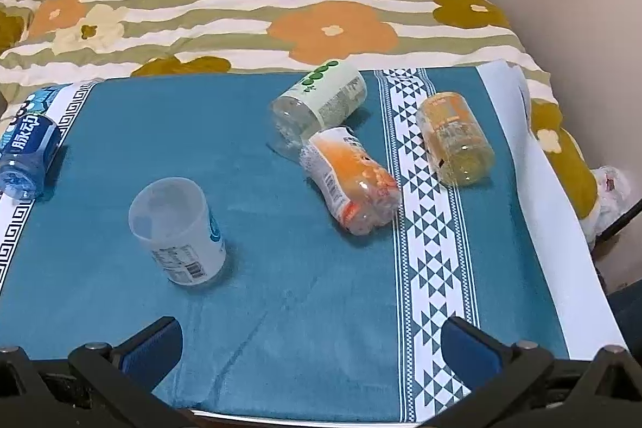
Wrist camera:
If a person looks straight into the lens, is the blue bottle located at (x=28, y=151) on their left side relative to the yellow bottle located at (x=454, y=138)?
No
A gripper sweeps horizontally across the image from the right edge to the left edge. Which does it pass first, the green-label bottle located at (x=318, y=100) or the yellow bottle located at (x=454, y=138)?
The yellow bottle
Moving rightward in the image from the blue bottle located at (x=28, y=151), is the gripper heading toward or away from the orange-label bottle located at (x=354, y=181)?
Toward
